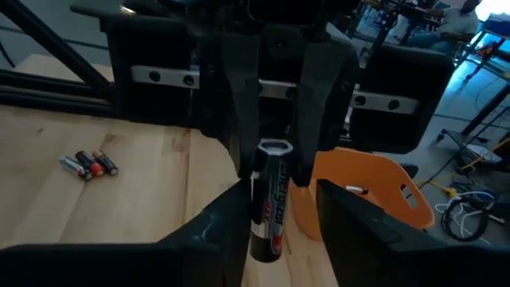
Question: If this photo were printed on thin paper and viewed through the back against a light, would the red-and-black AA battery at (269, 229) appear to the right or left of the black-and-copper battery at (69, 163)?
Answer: left

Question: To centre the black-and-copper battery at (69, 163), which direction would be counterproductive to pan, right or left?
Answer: right

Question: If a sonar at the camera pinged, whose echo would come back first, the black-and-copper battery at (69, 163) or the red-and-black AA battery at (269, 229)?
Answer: the red-and-black AA battery

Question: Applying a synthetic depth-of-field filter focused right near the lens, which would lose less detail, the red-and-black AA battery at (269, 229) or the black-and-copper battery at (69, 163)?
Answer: the red-and-black AA battery

